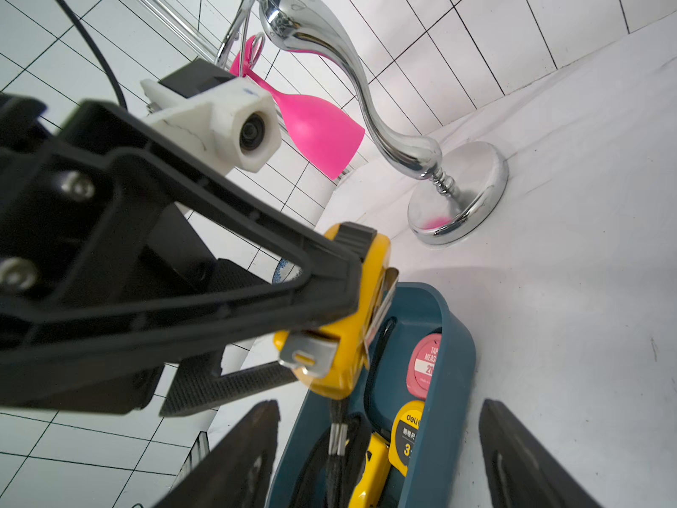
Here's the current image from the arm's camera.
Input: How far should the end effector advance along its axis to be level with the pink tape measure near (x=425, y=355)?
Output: roughly 14.4 cm
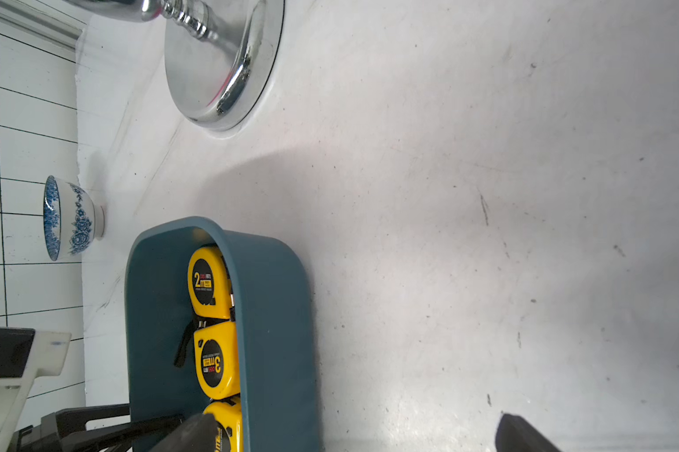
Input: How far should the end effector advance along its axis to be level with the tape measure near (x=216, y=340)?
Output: roughly 10.0 cm
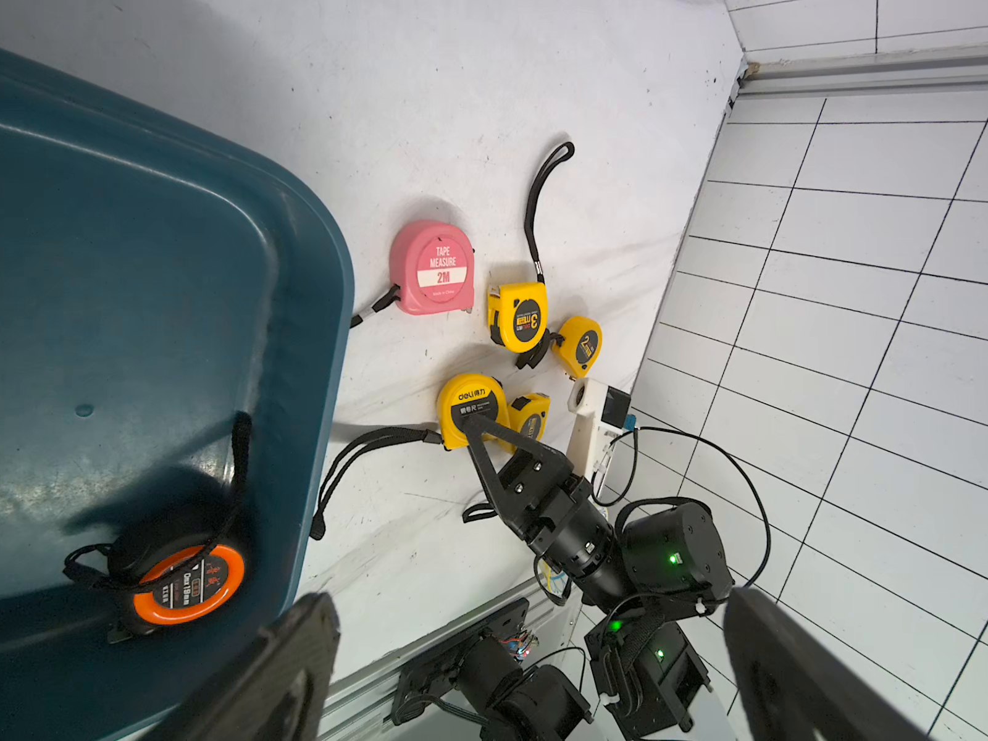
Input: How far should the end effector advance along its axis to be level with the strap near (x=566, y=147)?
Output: roughly 34.4 cm
